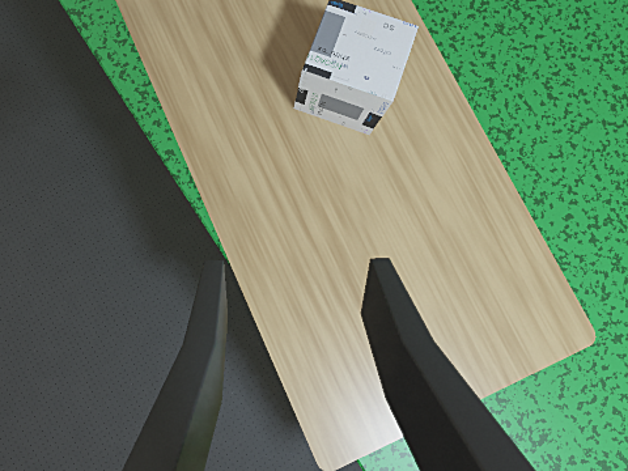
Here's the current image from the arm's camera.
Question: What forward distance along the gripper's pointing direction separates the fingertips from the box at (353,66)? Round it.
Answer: 25 cm

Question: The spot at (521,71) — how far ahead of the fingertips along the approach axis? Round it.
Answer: 32 cm

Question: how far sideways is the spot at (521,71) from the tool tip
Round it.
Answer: right by 24 cm

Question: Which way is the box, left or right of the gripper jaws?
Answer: right

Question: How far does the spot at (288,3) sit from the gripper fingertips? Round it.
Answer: 37 cm

